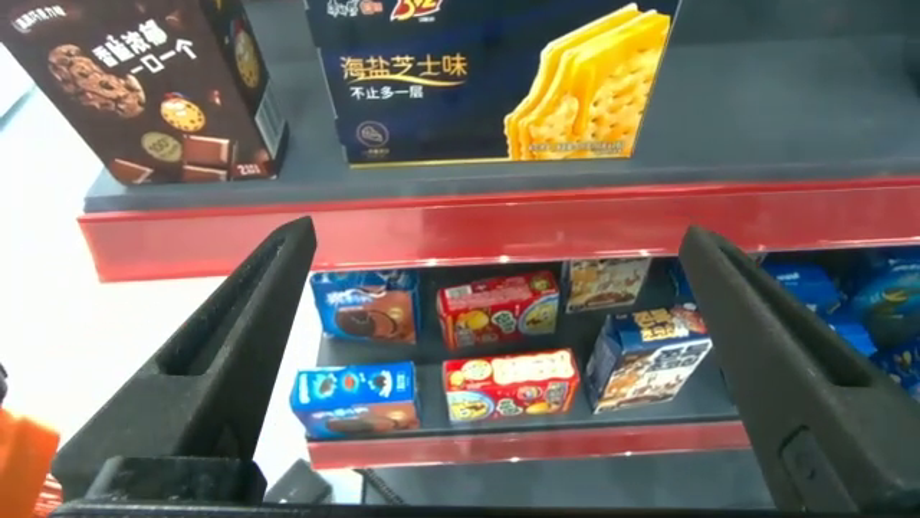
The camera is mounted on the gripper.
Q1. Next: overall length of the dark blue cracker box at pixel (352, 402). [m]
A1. Approximately 0.136 metres.

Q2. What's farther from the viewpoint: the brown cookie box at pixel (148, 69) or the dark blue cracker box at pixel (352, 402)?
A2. The dark blue cracker box.

